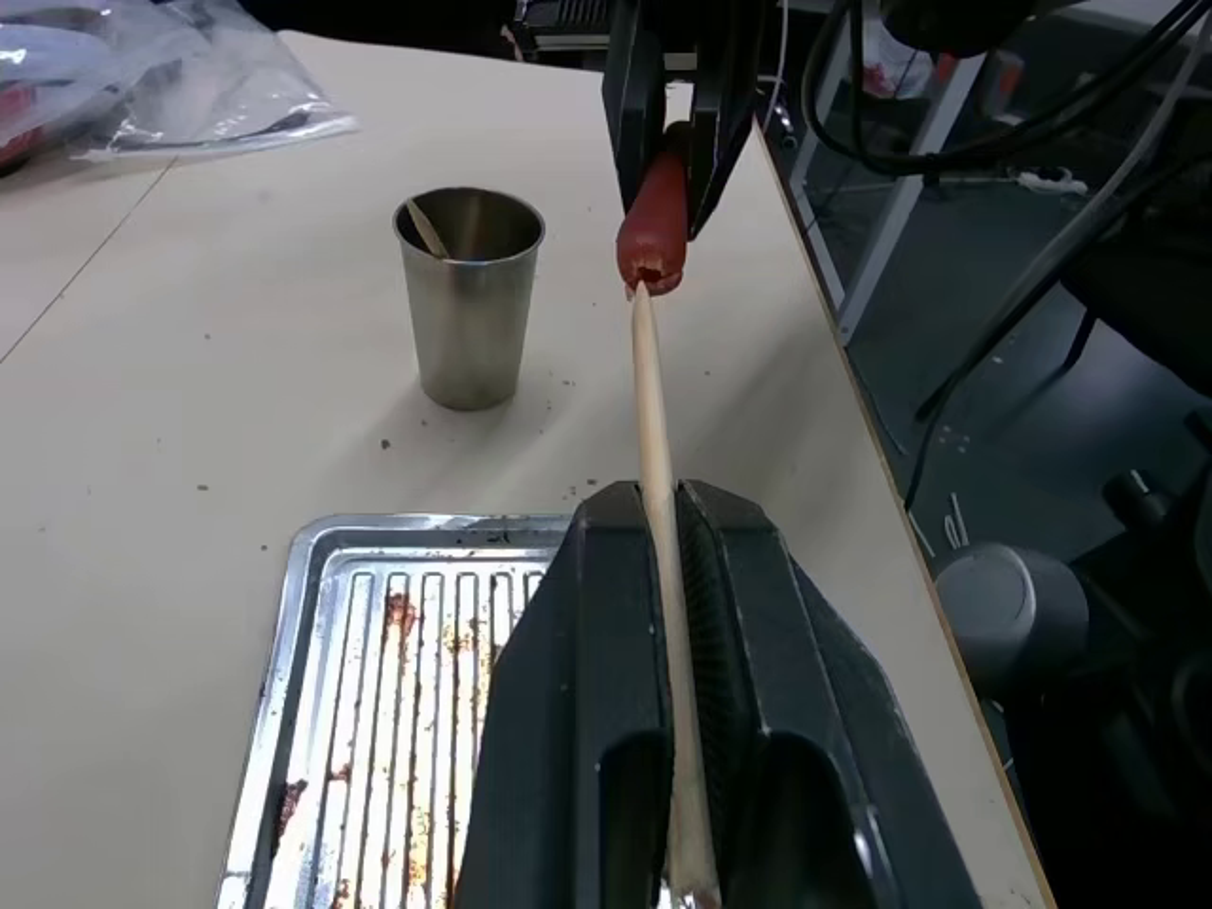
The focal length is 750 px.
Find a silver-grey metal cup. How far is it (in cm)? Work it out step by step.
Location: (470, 298)
Endpoints: (468, 188), (468, 409)
Apparent span = 409 - 188 = 221 px
True span ≈ 9.3 cm
Distance = focal length × true span / apparent span = 750 × 9.3 / 221 = 31.6 cm
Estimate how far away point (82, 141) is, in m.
0.451
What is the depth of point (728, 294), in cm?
41.9
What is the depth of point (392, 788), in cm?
21.0
